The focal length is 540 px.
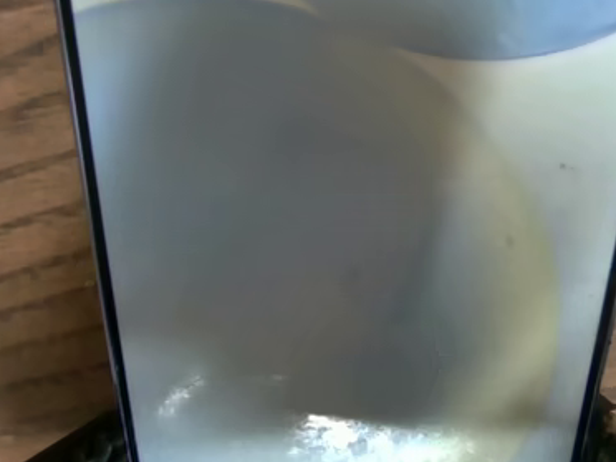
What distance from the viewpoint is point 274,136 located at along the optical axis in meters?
0.071

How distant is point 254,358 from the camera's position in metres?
0.080

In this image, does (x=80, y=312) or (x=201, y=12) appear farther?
(x=80, y=312)

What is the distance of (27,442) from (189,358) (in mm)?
44

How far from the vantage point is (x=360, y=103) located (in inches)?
2.69

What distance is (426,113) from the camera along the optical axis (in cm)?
6.8

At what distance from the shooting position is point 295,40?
0.067 metres

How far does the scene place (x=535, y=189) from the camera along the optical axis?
70 mm

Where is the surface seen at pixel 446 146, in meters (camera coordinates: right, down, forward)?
(0.018, -0.011, 0.069)

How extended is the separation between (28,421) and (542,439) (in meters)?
0.089

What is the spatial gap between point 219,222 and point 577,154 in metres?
0.048

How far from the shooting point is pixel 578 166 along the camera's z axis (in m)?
0.068

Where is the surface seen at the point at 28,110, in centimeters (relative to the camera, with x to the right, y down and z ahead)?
(-4.0, -1.7, 8.0)

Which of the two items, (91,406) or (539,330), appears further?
(91,406)

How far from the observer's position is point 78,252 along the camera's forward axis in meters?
0.087

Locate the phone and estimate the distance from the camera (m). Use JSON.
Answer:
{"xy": [351, 234], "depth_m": 0.074}

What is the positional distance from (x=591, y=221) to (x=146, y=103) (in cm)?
6.1
